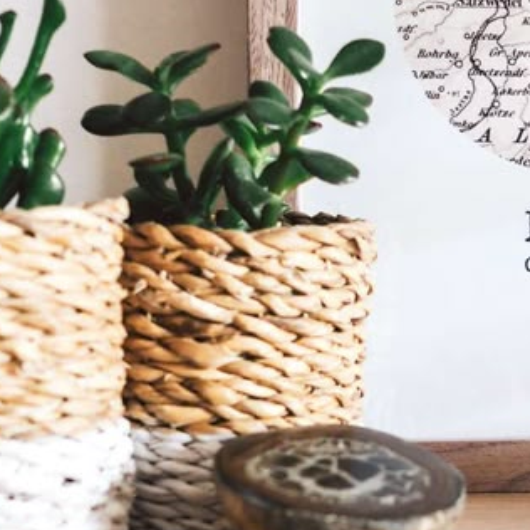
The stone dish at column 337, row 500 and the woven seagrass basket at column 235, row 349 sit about 7.5 cm from each other.
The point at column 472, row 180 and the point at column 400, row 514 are 17.6 cm apart.
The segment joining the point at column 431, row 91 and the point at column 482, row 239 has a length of 5.6 cm.
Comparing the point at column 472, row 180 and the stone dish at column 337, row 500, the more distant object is the point at column 472, row 180.
